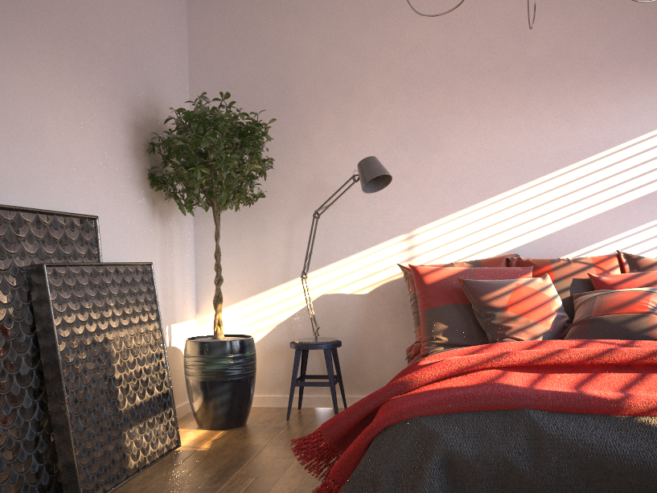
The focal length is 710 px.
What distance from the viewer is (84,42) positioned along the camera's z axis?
3686mm

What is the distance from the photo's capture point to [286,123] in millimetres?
4919

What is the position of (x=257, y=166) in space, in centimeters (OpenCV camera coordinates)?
(-40, -45, 416)

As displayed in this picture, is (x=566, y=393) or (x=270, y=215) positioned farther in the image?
(x=270, y=215)

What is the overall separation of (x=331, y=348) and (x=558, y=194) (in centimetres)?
178

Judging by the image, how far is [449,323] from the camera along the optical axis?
12.9 feet

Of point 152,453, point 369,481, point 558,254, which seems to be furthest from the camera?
point 558,254

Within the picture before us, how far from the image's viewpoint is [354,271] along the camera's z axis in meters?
4.81

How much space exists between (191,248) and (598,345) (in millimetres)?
2942

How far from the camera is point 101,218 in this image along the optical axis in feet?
12.4

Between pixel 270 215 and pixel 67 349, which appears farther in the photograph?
pixel 270 215

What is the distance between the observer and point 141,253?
4.20 m

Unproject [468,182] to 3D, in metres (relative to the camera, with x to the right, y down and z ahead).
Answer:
(0.92, -0.42, 4.69)

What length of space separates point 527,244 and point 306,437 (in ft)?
7.90

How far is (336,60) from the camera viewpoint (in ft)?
16.0

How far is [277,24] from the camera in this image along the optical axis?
494 cm

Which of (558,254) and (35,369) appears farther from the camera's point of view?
(558,254)

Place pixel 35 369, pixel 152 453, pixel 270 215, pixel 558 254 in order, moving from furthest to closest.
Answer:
pixel 270 215 → pixel 558 254 → pixel 152 453 → pixel 35 369

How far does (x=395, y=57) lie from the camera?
4.79 metres

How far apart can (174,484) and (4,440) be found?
81 cm

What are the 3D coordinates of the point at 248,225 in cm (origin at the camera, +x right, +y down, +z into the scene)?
(-55, -14, 496)

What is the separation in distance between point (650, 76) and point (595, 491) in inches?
123

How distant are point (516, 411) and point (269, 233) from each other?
110 inches
